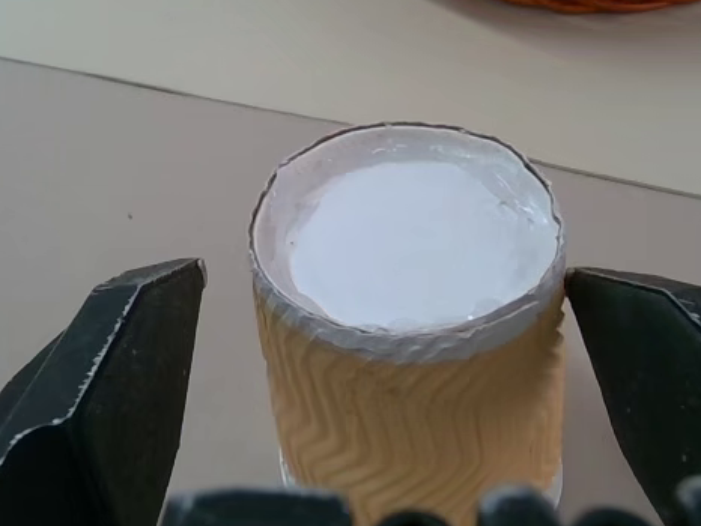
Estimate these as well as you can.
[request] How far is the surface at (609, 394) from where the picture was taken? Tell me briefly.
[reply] Along the camera's viewing axis, the surface at (609, 394) is 0.093 m out.
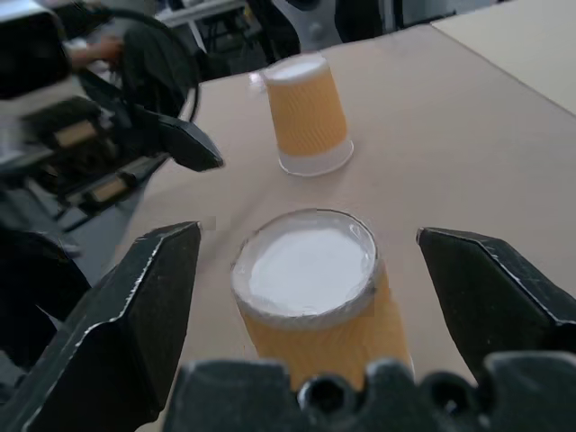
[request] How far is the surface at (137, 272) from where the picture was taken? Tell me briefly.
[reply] Along the camera's viewing axis, the surface at (137, 272) is 0.065 m out.
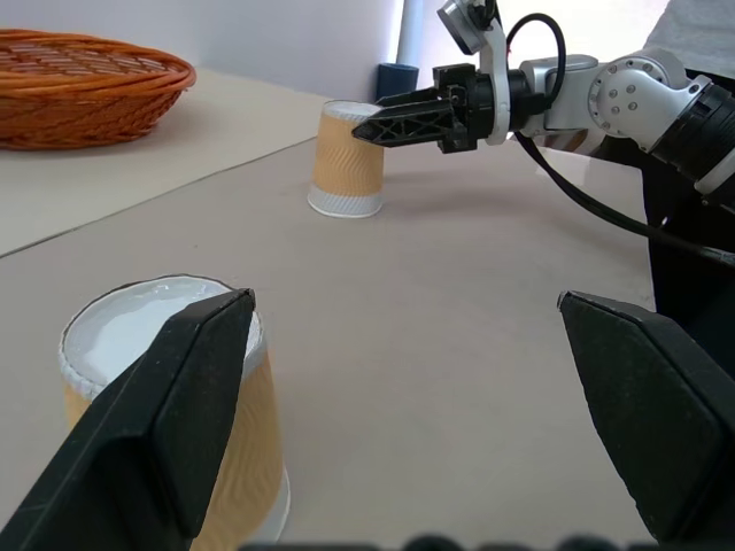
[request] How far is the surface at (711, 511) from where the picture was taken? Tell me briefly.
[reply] Along the camera's viewing axis, the surface at (711, 511) is 0.062 m out.
